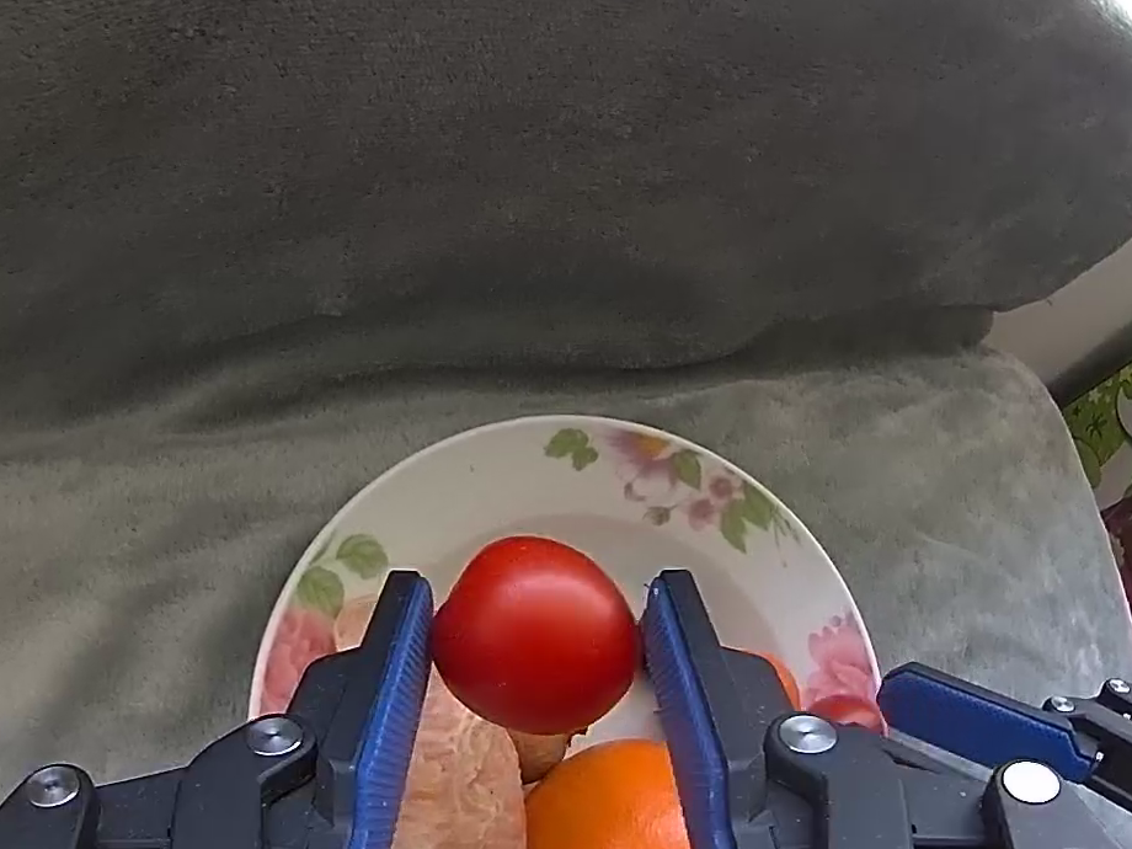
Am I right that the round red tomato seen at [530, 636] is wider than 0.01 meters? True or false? true
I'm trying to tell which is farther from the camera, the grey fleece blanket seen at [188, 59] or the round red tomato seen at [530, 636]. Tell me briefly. Probably the grey fleece blanket.
